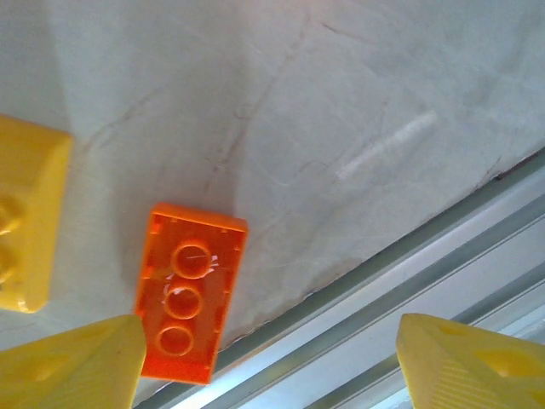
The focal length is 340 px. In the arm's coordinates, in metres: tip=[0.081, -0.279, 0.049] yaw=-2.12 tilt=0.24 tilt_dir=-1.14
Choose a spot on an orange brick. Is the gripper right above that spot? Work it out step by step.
Orange brick: pixel (189, 302)
Going straight down, the gripper lands at: (256, 273)
Error right in the picture: about -0.025 m
Error up in the picture: about -0.005 m
Picture right, in the arm's axes = (cos(yaw), sin(yaw)) = (cos(-2.12), sin(-2.12)) = (-0.522, -0.853)
Picture up, in the arm's axes = (-sin(yaw), cos(yaw)) = (0.853, -0.522)
Move = error right * picture right + error up * picture up = -0.025 * (-0.522, -0.853) + (-0.005) * (0.853, -0.522) = (0.009, 0.024) m
Goal = tip + move = (0.081, -0.279) + (0.009, 0.024) = (0.090, -0.255) m
Length of the move = sqrt(0.009^2 + 0.024^2) = 0.026 m
Lined up (within 0.02 m)? 0.026 >= 0.02, so no
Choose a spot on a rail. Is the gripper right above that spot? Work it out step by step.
Rail: pixel (409, 298)
Going straight down, the gripper lands at: (256, 273)
Error right in the picture: about 0.064 m
Error up in the picture: about -0.016 m
Picture right, in the arm's axes = (cos(yaw), sin(yaw)) = (cos(-2.12), sin(-2.12)) = (-0.522, -0.853)
Picture up, in the arm's axes = (-sin(yaw), cos(yaw)) = (0.853, -0.522)
Move = error right * picture right + error up * picture up = 0.064 * (-0.522, -0.853) + (-0.016) * (0.853, -0.522) = (-0.047, -0.046) m
Goal = tip + move = (0.081, -0.279) + (-0.047, -0.046) = (0.034, -0.325) m
Length of the move = sqrt((-0.047)^2 + (-0.046)^2) = 0.066 m
Lined up (within 0.02 m)? 0.066 >= 0.02, so no
